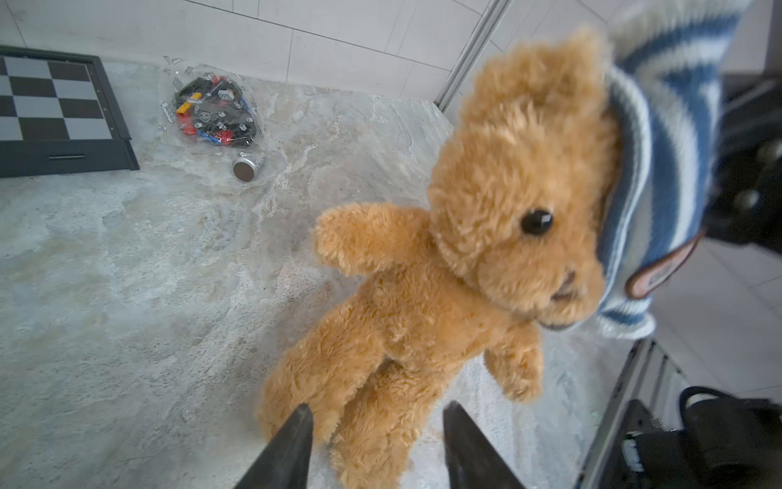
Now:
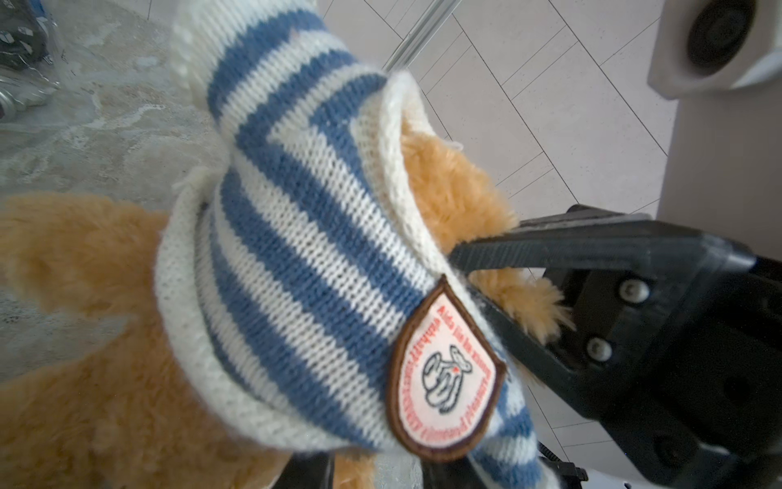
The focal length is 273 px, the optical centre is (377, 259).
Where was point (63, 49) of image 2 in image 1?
[262, 124]
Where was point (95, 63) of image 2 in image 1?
[275, 127]
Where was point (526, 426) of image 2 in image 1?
moved
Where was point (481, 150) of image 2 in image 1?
hidden
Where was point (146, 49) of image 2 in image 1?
[295, 106]
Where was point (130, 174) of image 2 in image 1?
[314, 199]
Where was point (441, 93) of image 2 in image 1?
hidden
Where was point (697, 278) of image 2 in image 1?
out of view
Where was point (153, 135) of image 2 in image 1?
[317, 167]
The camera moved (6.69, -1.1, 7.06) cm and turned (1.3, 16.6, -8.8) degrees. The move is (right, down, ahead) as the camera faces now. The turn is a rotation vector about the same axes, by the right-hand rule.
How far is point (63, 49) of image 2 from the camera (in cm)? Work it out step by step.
In image 1: (262, 124)
Lens distortion: small, but non-square pixels can throw off triangulation
Depth by eye ≈ 28.8 cm
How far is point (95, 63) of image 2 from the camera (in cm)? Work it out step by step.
In image 1: (275, 127)
Lens distortion: small, but non-square pixels can throw off triangulation
Depth by eye ≈ 30.5 cm
